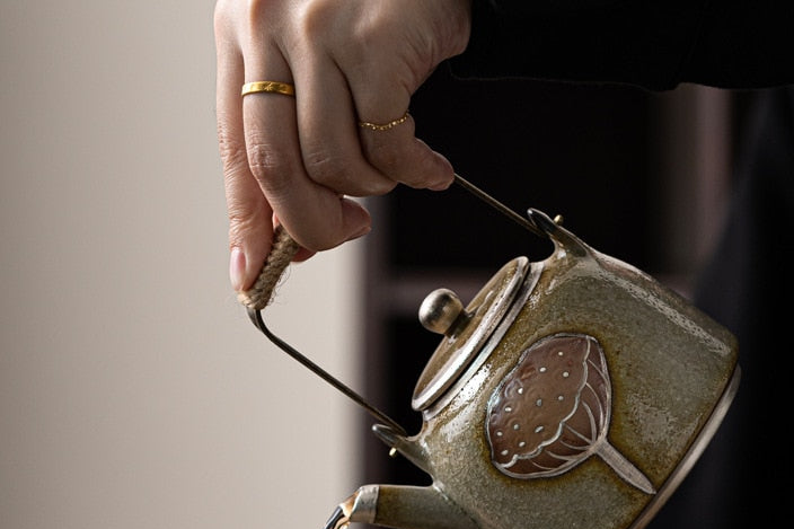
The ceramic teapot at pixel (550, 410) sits 79.5cm from the camera.
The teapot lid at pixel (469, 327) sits 82.2cm from the camera.
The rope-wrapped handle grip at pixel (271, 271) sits 88.7cm from the camera.
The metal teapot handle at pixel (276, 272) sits 88.9cm from the camera.
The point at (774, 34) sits 86.0cm from the camera.
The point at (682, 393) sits 80.5cm from the camera.
